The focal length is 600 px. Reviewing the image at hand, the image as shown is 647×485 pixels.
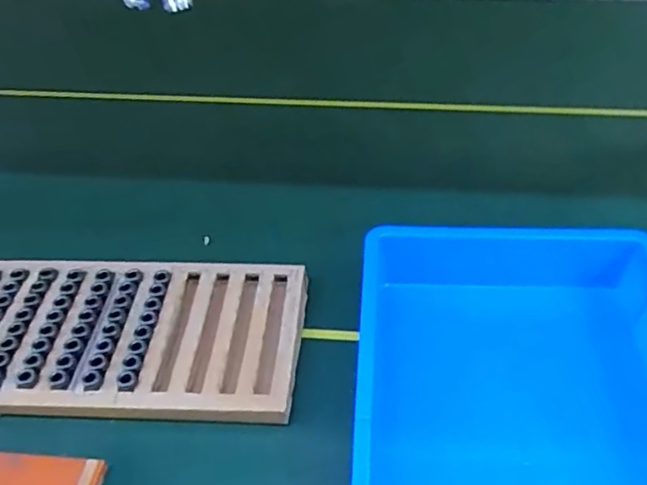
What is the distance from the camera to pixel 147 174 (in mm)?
801

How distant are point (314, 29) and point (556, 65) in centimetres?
51.3

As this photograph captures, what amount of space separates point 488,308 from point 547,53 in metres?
0.814

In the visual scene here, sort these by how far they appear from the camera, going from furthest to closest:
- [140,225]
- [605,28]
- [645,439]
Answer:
[605,28] > [140,225] > [645,439]

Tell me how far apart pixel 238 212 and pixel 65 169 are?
0.244 metres

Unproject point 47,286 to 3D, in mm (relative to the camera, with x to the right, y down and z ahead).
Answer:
(-282, 45, 635)

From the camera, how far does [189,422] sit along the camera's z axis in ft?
1.822

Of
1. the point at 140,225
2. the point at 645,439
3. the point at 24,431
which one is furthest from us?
the point at 140,225

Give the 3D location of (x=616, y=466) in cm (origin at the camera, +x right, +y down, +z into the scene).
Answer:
(24.8, 19.0, 49.1)

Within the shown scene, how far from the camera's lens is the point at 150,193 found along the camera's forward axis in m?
0.768

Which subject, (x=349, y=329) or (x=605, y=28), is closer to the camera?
(x=349, y=329)

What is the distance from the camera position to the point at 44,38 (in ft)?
3.801

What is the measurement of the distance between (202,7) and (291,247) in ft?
2.112

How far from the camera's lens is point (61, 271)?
65.0cm

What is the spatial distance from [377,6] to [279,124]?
1.332ft

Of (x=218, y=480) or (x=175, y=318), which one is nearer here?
(x=218, y=480)

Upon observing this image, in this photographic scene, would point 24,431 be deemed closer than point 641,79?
Yes

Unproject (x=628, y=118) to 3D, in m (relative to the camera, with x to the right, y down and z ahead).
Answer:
(0.444, -0.180, 0.836)

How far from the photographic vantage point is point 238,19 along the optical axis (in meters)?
1.138

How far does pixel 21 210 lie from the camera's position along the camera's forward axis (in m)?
0.752

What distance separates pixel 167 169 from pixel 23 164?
19.5cm

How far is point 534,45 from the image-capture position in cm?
119.0

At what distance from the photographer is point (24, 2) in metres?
1.151
